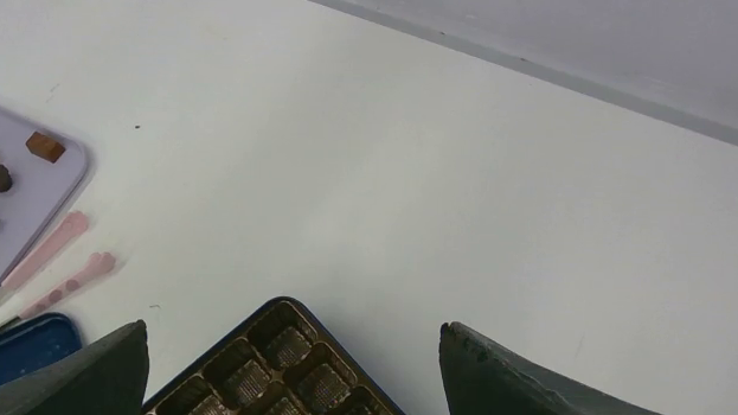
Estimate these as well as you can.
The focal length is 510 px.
the blue lid located at x=8, y=355 side relative to gripper (left/right) = left
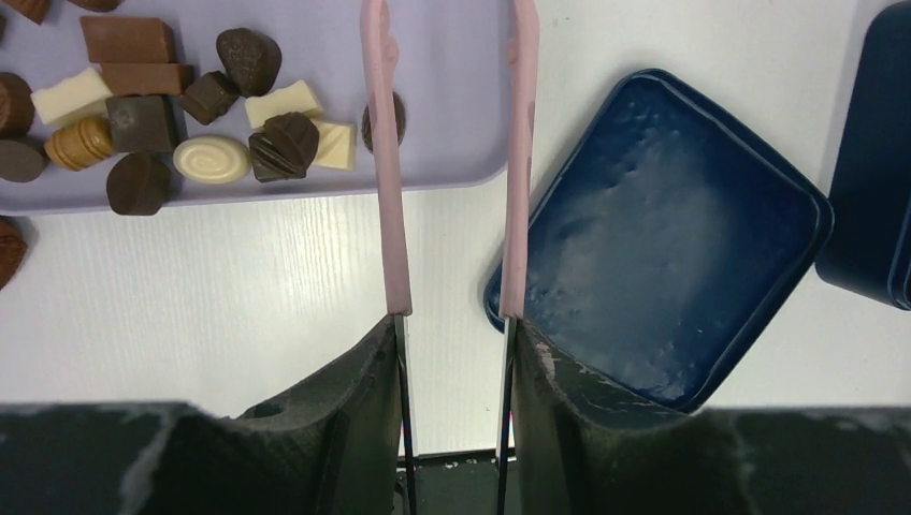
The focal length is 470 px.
the blue lid located at x=681, y=227 side relative to gripper (left/right) = right
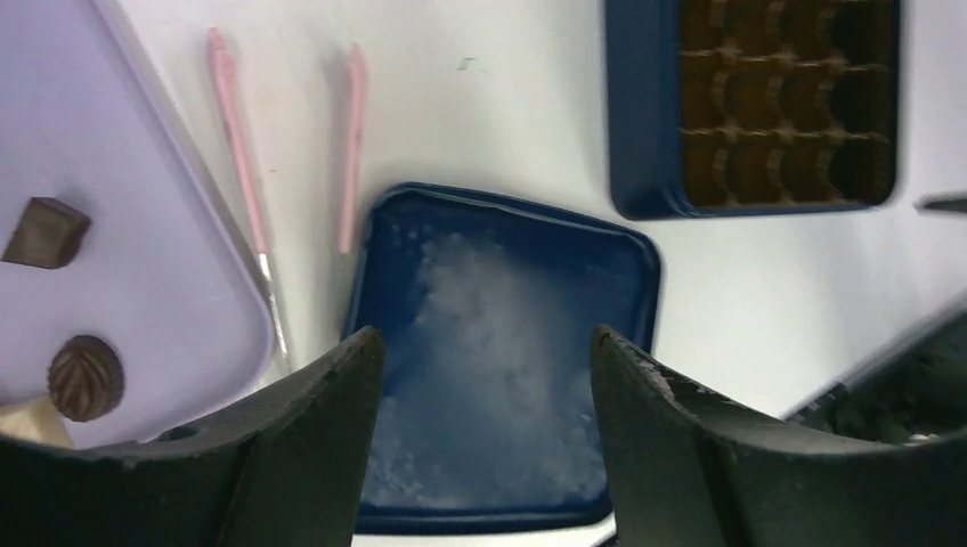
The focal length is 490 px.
the lilac tray located at x=155, y=291 side relative to gripper (left/right) = left
